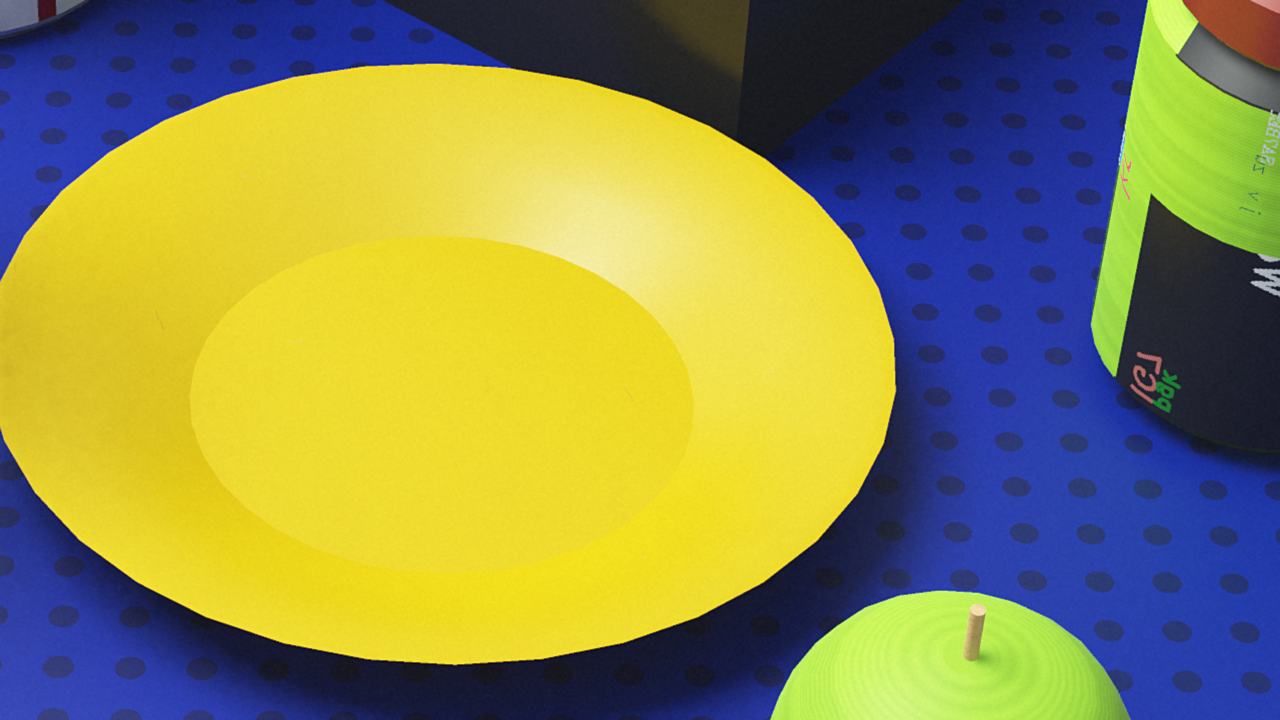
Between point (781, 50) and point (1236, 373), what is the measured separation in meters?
0.121

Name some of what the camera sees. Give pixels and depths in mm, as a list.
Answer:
- plate (442,363): 706 mm

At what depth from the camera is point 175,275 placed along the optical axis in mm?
713

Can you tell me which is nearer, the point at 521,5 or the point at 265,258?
the point at 265,258

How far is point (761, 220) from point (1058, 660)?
16.1 cm

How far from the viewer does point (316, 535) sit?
2.197ft

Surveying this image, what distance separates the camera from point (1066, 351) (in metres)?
0.726

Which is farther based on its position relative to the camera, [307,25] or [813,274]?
[307,25]

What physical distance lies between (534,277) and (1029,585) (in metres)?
0.118

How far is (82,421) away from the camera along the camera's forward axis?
0.674 m

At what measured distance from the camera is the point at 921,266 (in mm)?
743

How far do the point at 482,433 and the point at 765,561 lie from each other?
6.9 cm

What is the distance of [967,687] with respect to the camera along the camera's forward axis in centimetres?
58.0

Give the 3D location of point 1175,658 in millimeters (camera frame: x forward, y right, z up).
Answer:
(665, 95, -53)

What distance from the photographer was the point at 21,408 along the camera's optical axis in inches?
26.36

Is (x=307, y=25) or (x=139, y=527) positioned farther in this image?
(x=307, y=25)

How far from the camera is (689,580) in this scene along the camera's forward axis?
650 millimetres

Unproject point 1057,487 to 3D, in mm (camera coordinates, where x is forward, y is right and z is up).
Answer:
(697, 78, -24)
